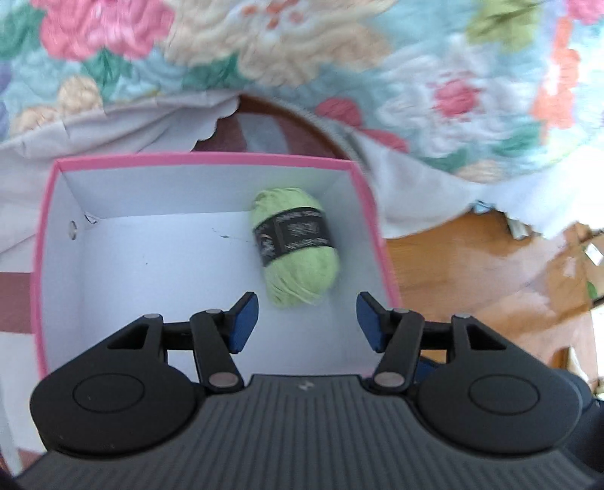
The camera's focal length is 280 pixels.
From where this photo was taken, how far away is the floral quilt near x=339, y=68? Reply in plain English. 18.6 cm from the camera.
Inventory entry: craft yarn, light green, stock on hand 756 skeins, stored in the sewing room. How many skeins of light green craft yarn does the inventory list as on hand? The inventory lists 756 skeins on hand.
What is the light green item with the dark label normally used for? It is yarn, which is normally used for knitting or crocheting.
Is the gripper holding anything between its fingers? No, there is nothing between the gripper's fingers.
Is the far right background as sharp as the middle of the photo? No, the far right background looks blurrier than the middle.
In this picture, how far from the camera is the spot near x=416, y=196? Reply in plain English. Close to 33.3 cm.
